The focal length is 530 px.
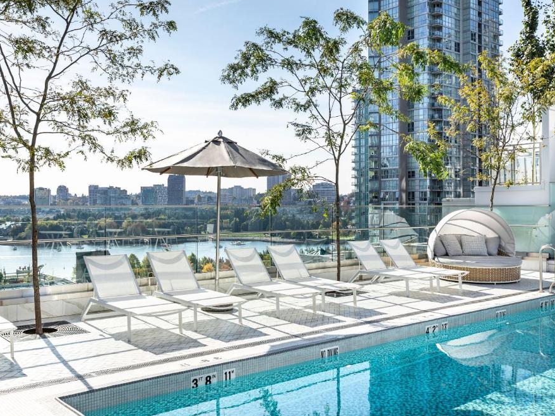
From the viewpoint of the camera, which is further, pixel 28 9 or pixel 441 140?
pixel 441 140

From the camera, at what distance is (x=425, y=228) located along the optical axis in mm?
12863

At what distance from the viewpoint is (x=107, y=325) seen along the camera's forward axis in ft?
22.8

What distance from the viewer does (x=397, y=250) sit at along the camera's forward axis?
33.0 ft

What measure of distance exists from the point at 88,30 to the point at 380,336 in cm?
527

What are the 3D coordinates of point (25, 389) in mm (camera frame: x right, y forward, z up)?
(-2119, 4516, -1525)

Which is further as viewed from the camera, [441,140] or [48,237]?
[441,140]

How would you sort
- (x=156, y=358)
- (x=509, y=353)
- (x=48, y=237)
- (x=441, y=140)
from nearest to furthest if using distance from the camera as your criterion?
(x=156, y=358)
(x=509, y=353)
(x=48, y=237)
(x=441, y=140)

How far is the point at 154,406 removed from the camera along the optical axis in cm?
461

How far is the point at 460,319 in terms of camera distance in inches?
290

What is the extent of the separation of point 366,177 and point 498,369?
133 feet

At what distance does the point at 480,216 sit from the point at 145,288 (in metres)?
7.51

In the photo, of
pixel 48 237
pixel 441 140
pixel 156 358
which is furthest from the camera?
pixel 441 140

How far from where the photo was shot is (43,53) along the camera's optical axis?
21.6ft

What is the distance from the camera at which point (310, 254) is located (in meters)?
10.2

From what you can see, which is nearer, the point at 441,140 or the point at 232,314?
the point at 232,314

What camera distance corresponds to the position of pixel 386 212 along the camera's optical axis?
1200 centimetres

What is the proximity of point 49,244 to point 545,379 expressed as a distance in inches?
254

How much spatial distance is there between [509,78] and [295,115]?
6.62 metres

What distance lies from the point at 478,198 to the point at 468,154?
21.0 meters

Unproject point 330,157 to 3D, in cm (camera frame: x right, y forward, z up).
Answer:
(94, 936, 89)

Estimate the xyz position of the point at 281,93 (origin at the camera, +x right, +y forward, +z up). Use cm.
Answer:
(8, 912, 198)

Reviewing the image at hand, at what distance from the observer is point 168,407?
4.64 metres
